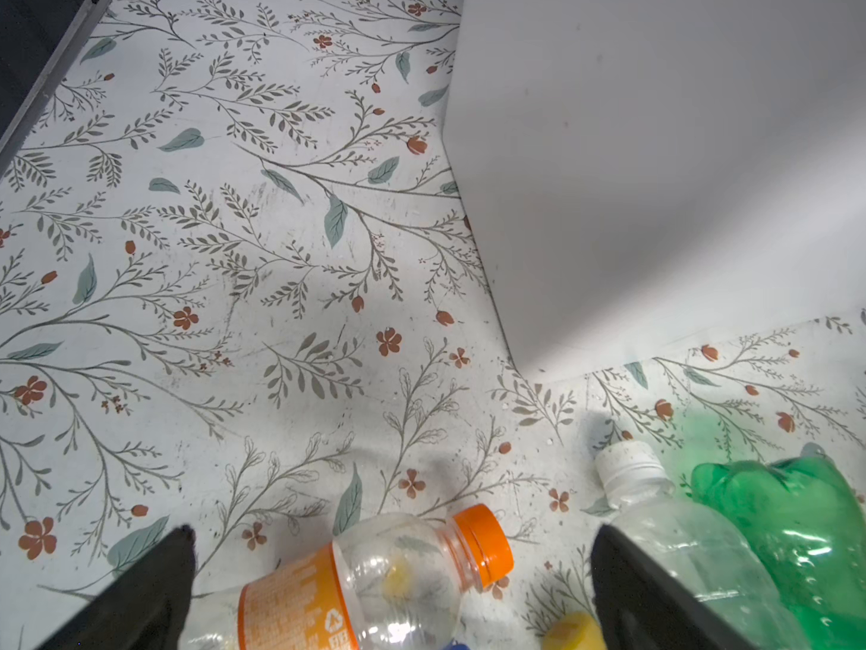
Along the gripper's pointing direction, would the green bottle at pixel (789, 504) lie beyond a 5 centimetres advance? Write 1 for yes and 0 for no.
1
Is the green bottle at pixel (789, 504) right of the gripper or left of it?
right
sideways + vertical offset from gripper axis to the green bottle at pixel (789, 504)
18.6 centimetres right, 6.6 centimetres down
